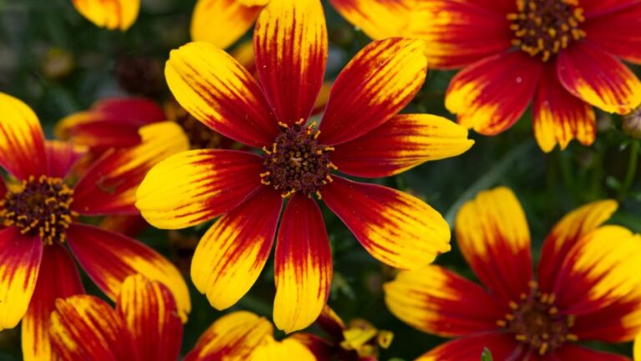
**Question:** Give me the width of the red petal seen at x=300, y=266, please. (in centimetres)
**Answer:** 0.7 cm

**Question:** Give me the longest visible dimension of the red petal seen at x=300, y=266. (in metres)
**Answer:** 0.017 m

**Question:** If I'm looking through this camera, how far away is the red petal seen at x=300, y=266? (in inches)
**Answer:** 7.4 in

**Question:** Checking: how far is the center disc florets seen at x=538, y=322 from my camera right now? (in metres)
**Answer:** 0.209 m

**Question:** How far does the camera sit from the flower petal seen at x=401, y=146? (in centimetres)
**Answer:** 19.0 cm

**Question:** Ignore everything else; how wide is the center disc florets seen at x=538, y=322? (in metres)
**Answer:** 0.011 m

